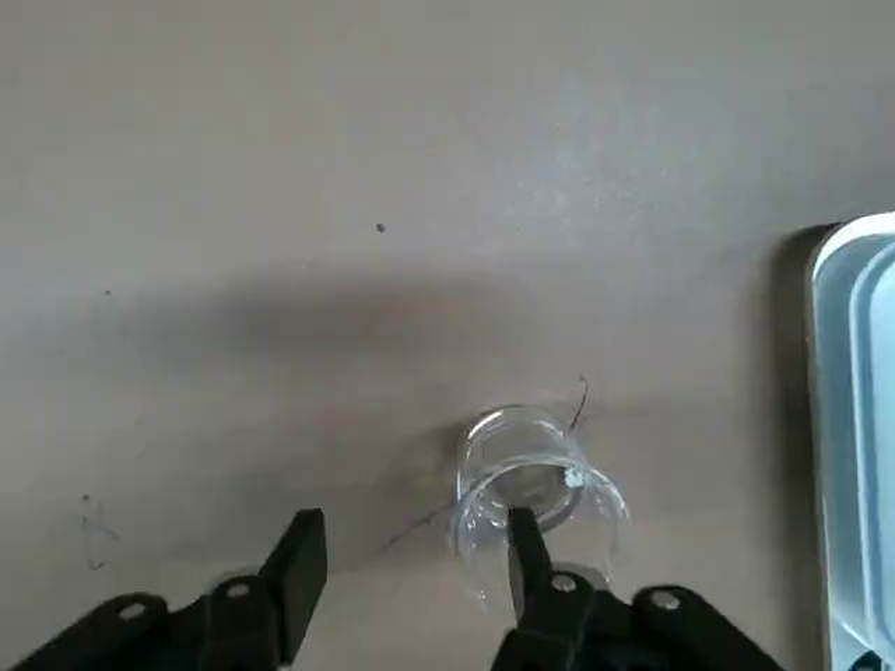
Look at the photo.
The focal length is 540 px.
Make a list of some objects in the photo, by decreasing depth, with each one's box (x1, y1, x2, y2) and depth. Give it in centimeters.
- clear plastic cup: [450, 405, 628, 612]; 20.4 cm
- light blue tray: [810, 214, 895, 671]; 16.4 cm

